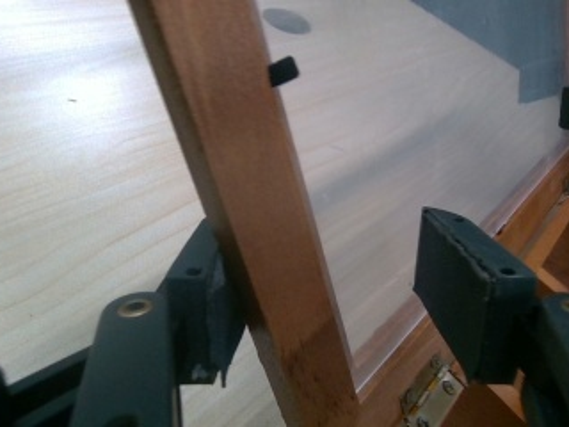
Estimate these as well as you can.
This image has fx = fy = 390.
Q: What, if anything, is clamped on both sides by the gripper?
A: Nothing; the gripper is open
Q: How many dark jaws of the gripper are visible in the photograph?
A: Two
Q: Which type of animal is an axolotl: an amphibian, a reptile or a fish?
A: An amphibian
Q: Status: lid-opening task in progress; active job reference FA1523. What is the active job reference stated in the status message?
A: FA1523
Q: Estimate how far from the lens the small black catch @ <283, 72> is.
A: about 63 millimeters
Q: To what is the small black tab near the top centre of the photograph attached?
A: The brown wooden frame
